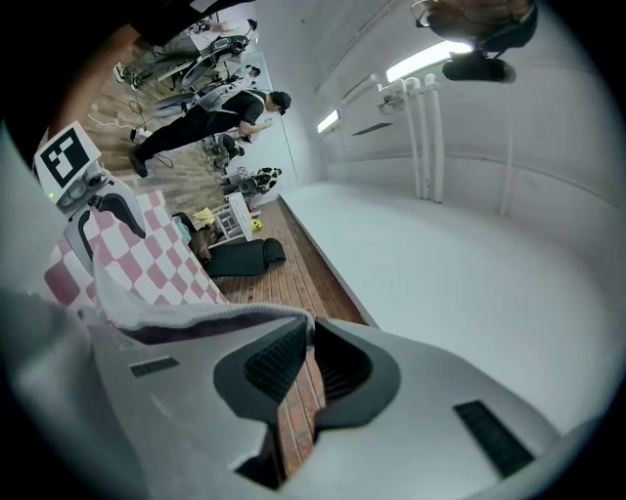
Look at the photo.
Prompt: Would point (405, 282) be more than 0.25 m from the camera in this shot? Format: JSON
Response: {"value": true}

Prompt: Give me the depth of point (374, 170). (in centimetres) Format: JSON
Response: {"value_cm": 249.2}

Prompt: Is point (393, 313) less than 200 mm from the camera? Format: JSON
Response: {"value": false}

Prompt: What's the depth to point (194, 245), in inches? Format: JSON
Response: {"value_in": 37.9}

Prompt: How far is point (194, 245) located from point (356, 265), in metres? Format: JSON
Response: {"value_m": 1.184}

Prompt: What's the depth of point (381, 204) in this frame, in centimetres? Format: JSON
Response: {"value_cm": 153.3}

